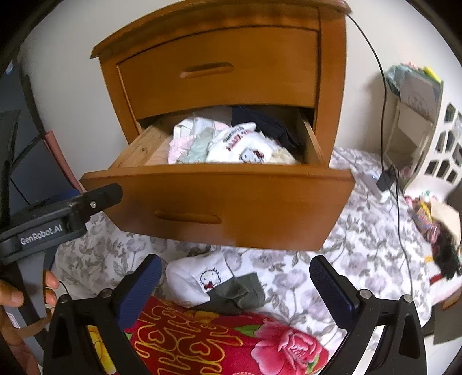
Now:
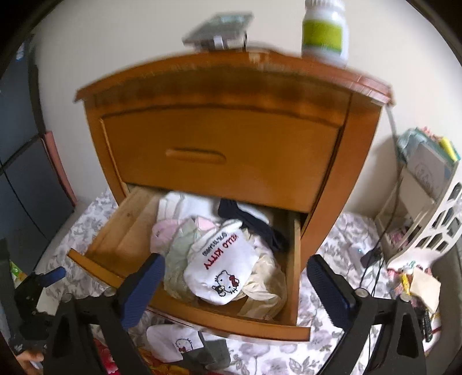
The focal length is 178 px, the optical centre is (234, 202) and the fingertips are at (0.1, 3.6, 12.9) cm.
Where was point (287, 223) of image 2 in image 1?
[297, 131]
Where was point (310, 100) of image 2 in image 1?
[289, 15]
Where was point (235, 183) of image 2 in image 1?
[243, 86]
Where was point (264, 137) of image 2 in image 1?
[261, 44]
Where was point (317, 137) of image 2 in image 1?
[302, 39]
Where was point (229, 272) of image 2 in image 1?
[252, 148]
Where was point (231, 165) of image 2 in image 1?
[238, 71]
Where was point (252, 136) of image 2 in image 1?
[251, 45]
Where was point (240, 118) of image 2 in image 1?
[240, 34]
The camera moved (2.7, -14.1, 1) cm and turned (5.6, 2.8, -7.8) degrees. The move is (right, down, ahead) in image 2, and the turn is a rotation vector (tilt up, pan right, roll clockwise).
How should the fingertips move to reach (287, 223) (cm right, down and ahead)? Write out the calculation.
In image 1: (297, 131)
Lens distortion: too large to triangulate
Estimated depth ≈ 37.3 cm
Right of the camera ≈ 11.6 cm
Down from the camera ≈ 4.5 cm
From the fingertips = (right, down, depth) - fingertips = (11.6, 4.5, 37.3) - (0.1, 3.6, 12.9) = (11.5, 0.9, 24.4) cm
If I closed now, would that point be between the fingertips? no
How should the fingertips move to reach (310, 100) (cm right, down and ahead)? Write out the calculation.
In image 1: (289, 15)
Lens distortion: too large to triangulate
Estimated depth ≈ 16.0 cm
Right of the camera ≈ 8.5 cm
Down from the camera ≈ -11.4 cm
From the fingertips = (right, down, depth) - fingertips = (8.5, -11.4, 16.0) - (0.1, 3.6, 12.9) = (8.4, -15.0, 3.1) cm
If I closed now, would that point be between the fingertips? no
